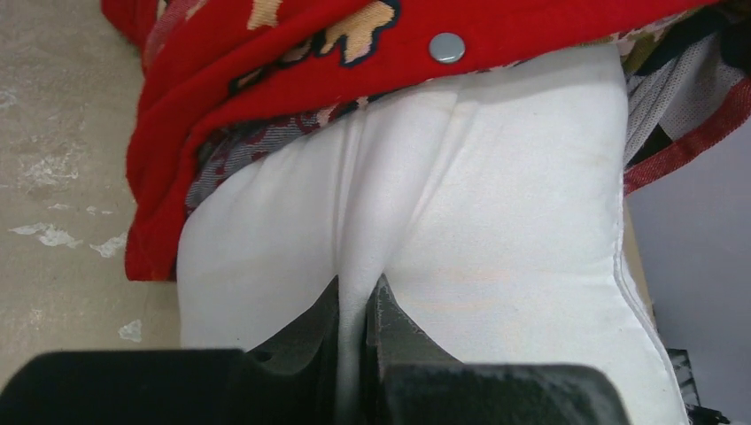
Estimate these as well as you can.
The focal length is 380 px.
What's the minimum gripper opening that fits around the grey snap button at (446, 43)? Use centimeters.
1.4 centimeters
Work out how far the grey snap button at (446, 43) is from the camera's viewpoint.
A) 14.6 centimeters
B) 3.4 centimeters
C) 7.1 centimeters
A
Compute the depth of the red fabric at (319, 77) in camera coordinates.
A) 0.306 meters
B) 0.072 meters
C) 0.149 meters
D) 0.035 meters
C
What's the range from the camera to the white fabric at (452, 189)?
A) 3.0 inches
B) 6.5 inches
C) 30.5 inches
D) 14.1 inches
B
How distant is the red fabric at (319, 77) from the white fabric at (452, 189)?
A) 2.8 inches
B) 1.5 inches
A
